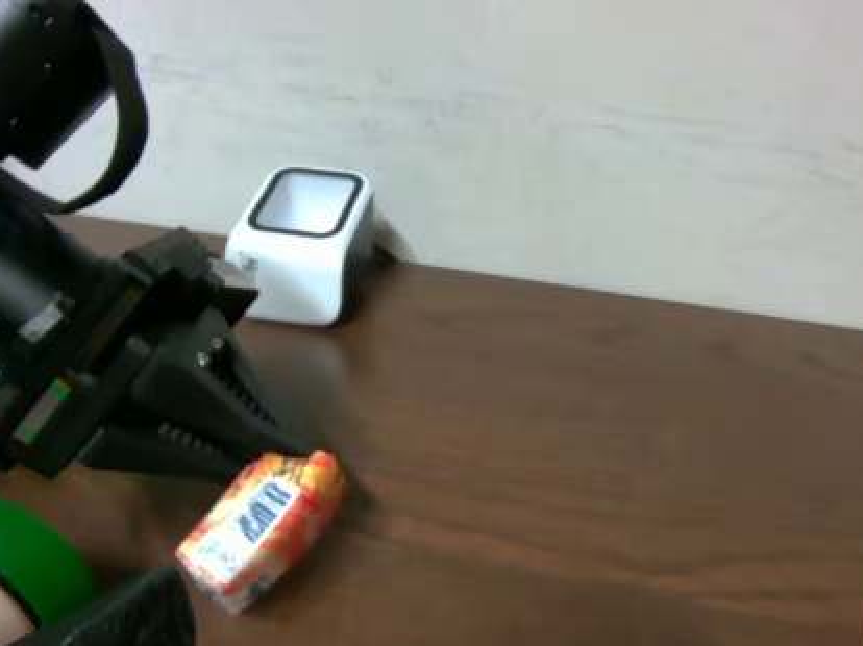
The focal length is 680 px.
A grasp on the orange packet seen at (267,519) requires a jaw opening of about 1.6 inches.
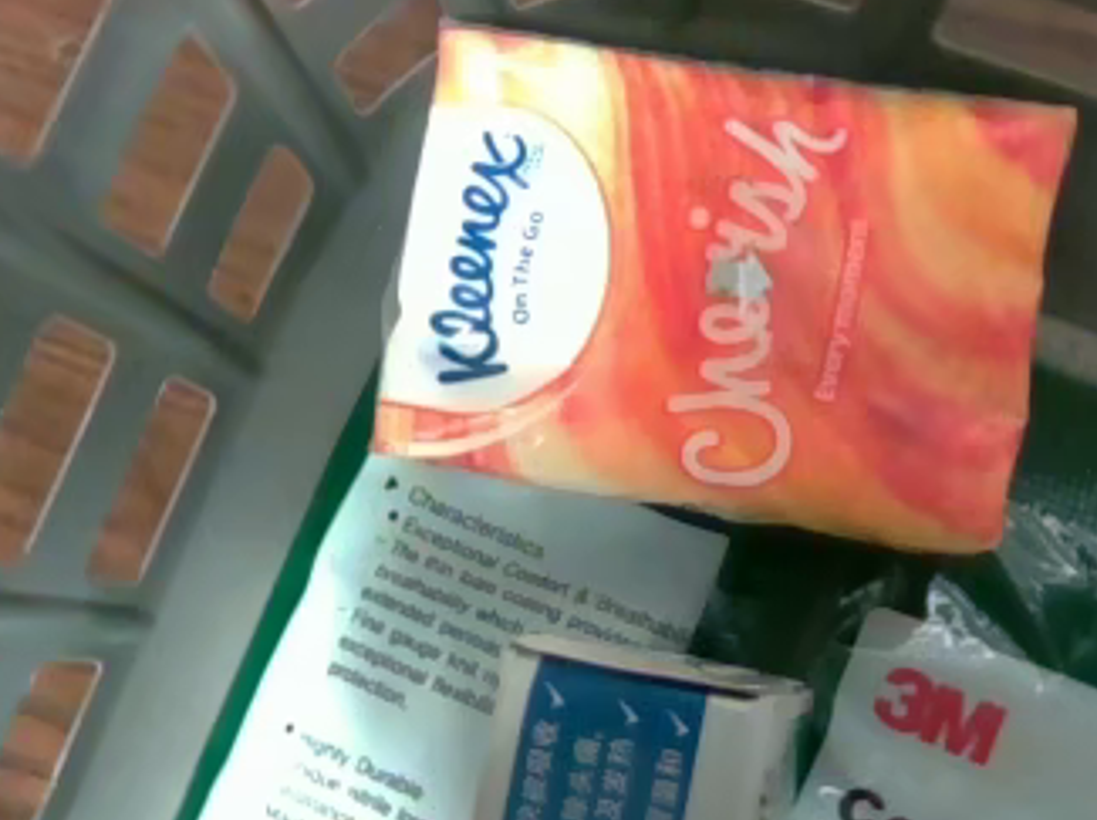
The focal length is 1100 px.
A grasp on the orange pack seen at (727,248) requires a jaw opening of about 1.9 inches.
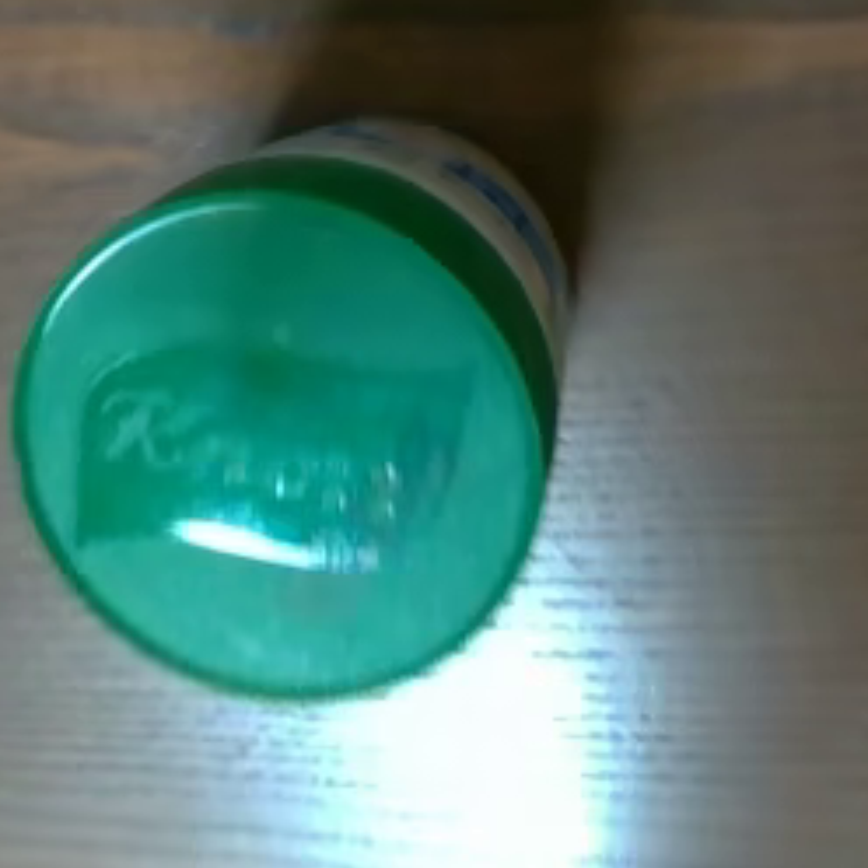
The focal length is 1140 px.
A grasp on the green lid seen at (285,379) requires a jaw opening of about 2.5 inches.
